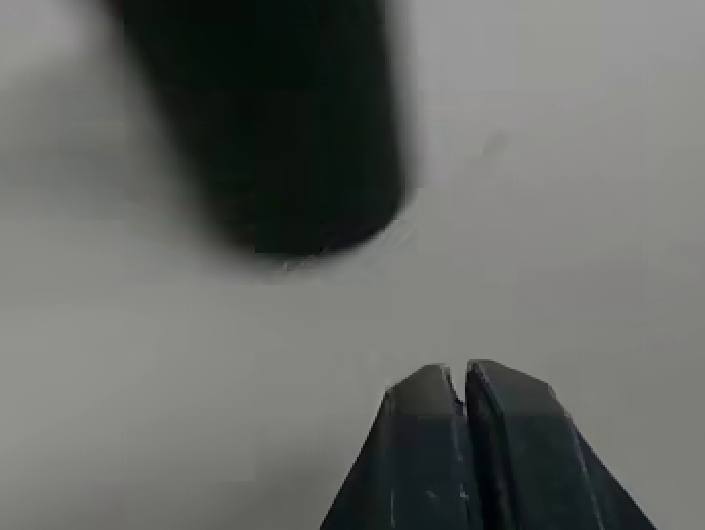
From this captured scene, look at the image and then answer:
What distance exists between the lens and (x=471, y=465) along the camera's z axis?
73mm

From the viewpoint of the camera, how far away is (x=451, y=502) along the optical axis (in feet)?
0.215

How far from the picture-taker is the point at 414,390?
0.082 metres

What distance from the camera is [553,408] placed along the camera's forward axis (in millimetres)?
76

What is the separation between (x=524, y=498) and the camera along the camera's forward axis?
0.065 meters

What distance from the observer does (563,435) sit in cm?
7.2

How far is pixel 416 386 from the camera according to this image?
82 mm

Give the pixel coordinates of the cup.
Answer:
(269,56)
